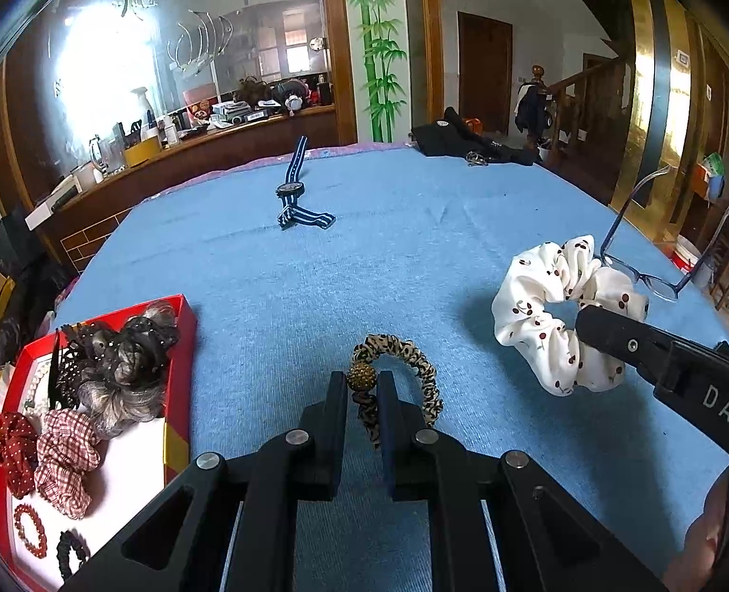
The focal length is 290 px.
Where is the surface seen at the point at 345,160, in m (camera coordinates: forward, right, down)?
(0.506, -0.036, -0.254)

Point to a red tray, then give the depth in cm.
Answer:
(175, 442), 12.5 cm

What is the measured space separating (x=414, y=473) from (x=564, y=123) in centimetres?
352.3

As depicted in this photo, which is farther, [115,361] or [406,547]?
[115,361]

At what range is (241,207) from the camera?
38.2 centimetres

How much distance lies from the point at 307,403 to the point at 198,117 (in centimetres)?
90.0

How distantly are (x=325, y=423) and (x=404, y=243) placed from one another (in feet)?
0.735

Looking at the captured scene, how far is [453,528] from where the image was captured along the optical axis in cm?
4.4

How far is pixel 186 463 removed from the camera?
0.127 meters

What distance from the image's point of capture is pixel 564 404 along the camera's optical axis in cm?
14.6

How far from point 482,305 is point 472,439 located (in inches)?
4.33

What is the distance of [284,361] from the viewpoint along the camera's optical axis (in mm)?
188

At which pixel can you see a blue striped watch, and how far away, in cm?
[293, 192], 38.4 cm

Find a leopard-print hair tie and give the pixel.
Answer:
(413, 362)

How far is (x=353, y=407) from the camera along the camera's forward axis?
0.529ft

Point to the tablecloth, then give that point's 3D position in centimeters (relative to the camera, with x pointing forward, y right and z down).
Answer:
[365,272], at (25.3, 0.1, -2.0)

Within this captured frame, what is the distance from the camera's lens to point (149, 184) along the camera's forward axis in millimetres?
590

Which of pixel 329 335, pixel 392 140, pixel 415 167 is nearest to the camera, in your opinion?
pixel 329 335

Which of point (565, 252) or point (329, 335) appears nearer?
point (565, 252)

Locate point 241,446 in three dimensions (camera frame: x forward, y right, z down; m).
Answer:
(0.143, -0.072, 0.087)

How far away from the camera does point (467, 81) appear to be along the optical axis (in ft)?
10.654
